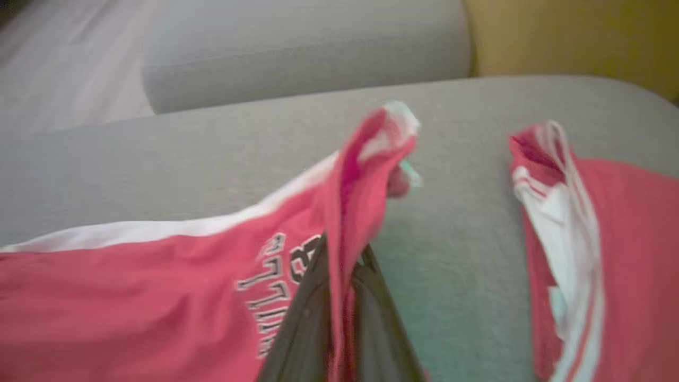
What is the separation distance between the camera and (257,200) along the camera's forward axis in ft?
0.662

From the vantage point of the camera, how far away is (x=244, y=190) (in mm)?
208

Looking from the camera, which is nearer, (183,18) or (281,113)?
(281,113)

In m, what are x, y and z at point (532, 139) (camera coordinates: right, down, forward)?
(0.130, -0.049, 0.174)

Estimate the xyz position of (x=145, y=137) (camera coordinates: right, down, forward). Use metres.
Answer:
(-0.199, -0.077, 0.262)

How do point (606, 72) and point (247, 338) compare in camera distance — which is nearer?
point (247, 338)

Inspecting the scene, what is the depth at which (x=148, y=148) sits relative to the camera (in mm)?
250

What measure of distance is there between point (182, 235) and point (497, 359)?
0.682 feet

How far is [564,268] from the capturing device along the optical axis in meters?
0.137

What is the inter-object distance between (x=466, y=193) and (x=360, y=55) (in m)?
0.300

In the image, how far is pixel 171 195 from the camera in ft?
0.704

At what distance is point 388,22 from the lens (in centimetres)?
37.4

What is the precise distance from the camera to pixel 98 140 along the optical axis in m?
0.269

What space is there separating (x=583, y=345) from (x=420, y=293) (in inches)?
3.10

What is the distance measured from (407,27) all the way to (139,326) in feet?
1.496

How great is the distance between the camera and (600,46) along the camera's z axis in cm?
29.8

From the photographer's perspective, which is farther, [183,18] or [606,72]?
[183,18]

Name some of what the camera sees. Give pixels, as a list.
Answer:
- printed lettering (276, 286)
